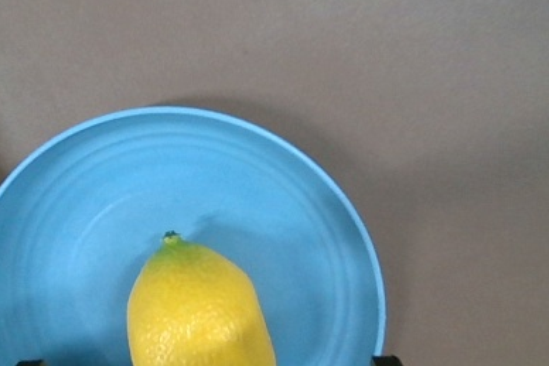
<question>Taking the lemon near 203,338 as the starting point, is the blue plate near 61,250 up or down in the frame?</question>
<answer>up</answer>
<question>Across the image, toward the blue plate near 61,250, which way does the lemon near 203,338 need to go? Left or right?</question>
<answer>left</answer>
